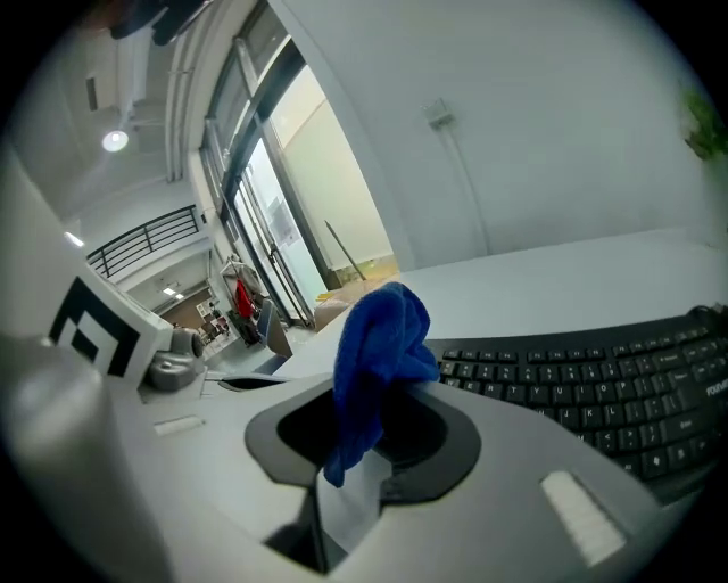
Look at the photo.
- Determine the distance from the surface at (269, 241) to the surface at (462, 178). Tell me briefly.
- Roughly 218.9 cm.
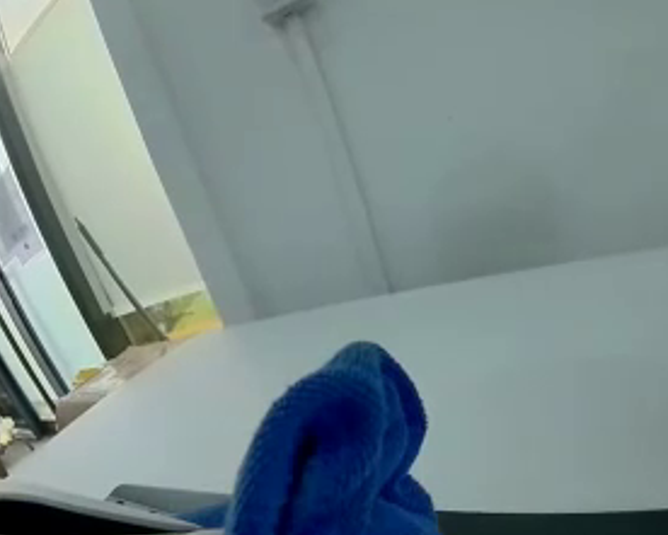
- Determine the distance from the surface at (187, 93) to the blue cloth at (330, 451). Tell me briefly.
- Roughly 74.7 cm.
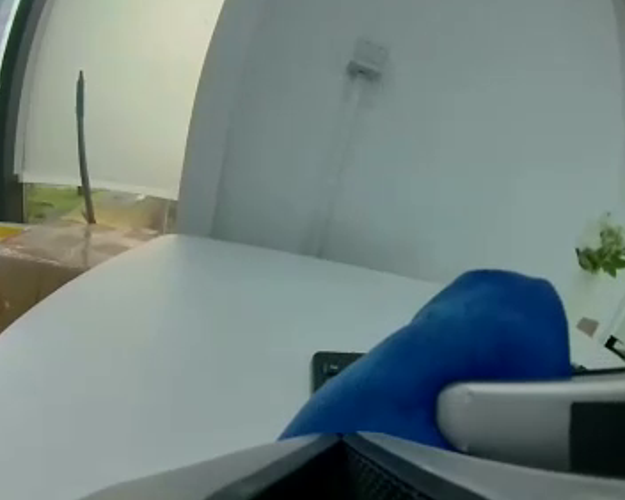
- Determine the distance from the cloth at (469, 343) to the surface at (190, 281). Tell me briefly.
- Roughly 34.6 cm.
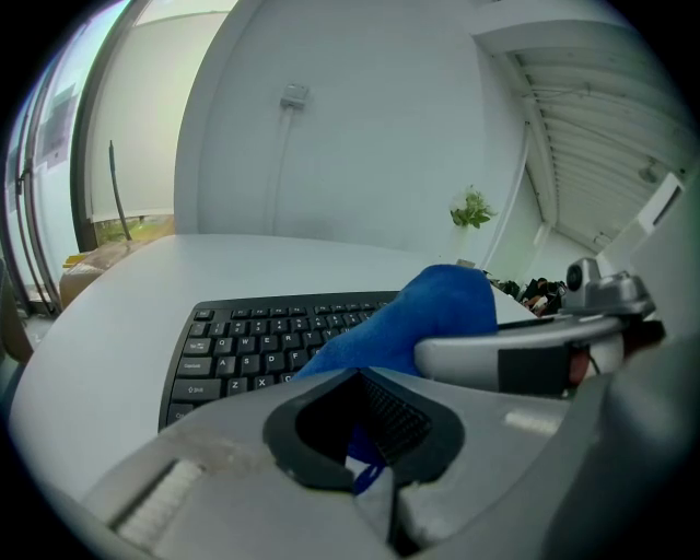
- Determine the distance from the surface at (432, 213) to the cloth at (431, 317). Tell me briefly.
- Roughly 95.4 cm.
